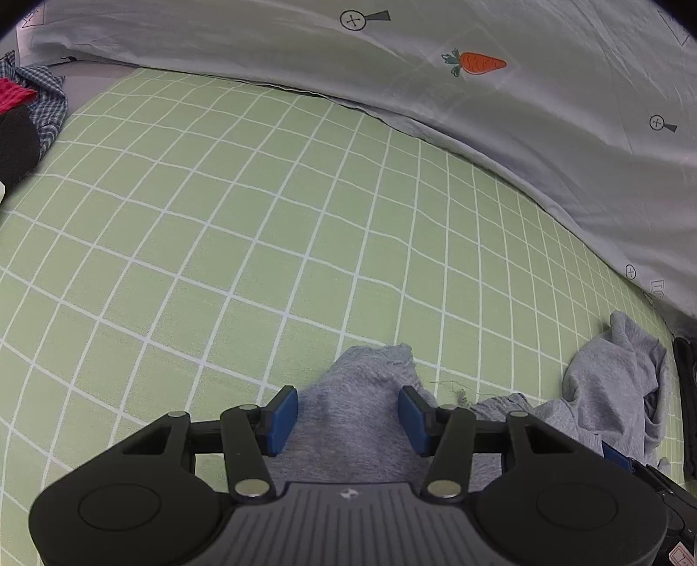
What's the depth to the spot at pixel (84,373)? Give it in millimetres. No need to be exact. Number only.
144

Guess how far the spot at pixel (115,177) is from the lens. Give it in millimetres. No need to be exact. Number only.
196

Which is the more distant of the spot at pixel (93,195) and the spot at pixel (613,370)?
spot at pixel (613,370)

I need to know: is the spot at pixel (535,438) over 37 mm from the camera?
Yes.

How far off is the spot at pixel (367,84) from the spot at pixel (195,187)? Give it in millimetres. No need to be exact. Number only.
234

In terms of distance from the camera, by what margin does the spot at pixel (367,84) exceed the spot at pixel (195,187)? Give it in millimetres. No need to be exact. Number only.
85

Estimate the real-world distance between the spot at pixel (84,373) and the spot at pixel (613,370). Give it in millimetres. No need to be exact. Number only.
447

